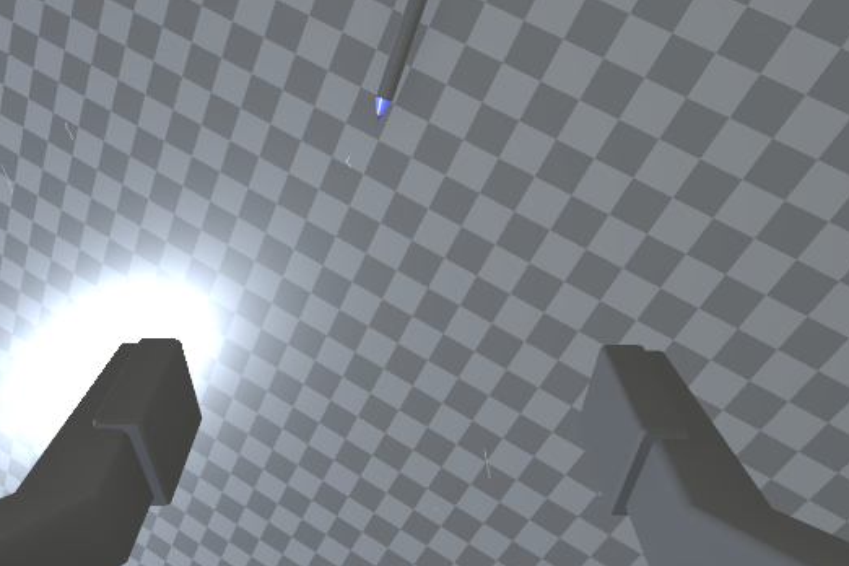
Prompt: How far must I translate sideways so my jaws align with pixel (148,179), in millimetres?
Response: 160 millimetres left, more or less.

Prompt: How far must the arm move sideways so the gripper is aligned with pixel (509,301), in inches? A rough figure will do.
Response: Approximately 3 inches right.

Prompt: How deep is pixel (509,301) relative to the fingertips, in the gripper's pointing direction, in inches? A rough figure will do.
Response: That'd be 7 inches.

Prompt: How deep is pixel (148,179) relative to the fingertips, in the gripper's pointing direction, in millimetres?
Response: Close to 258 millimetres.

